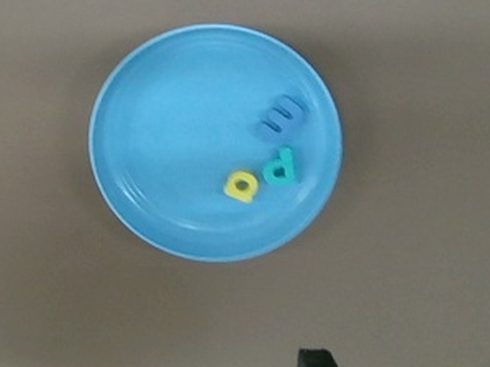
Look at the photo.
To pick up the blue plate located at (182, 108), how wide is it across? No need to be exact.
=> About 0.20 meters, judging by the image.
